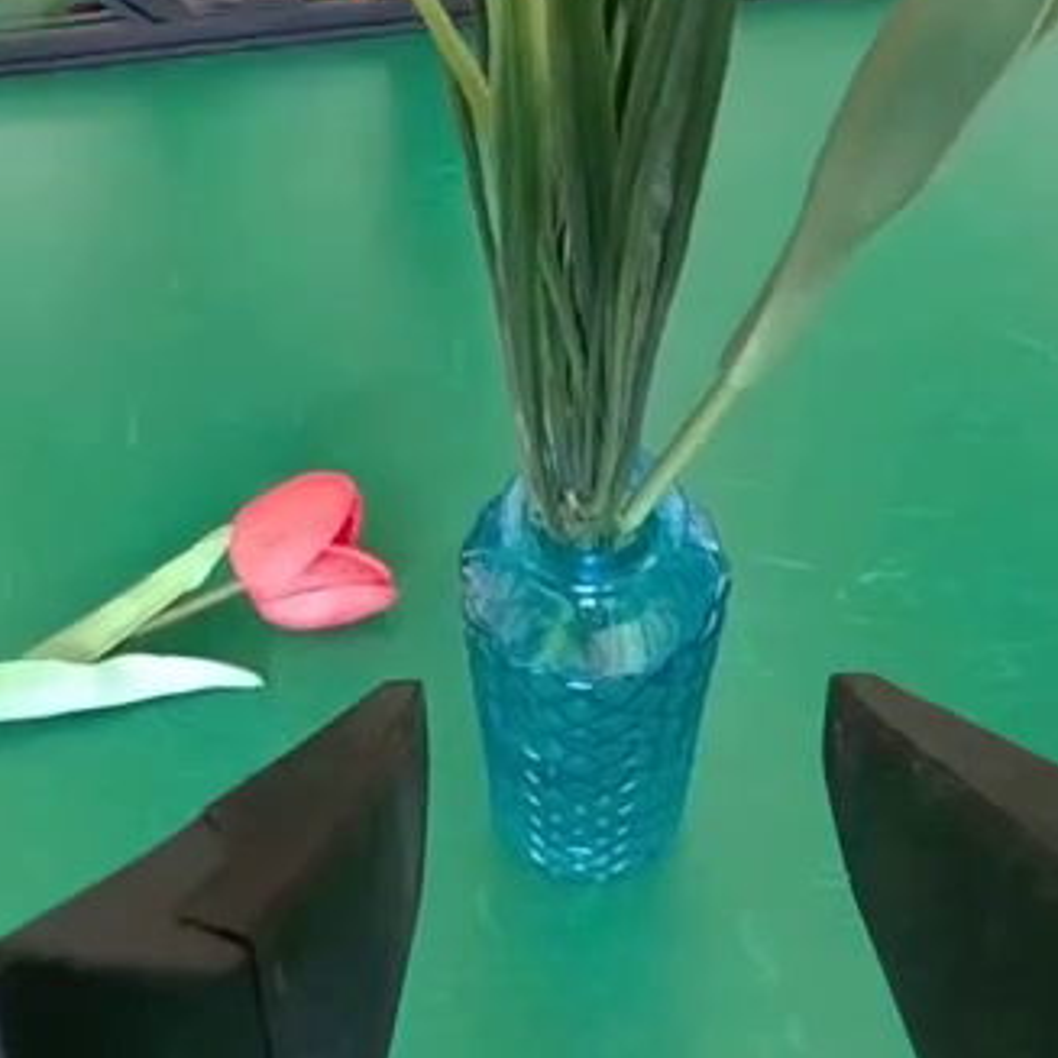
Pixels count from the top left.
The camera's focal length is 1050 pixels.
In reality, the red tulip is 1.5 inches wide.
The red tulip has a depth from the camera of 12.6 inches.
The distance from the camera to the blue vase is 7.7 inches.
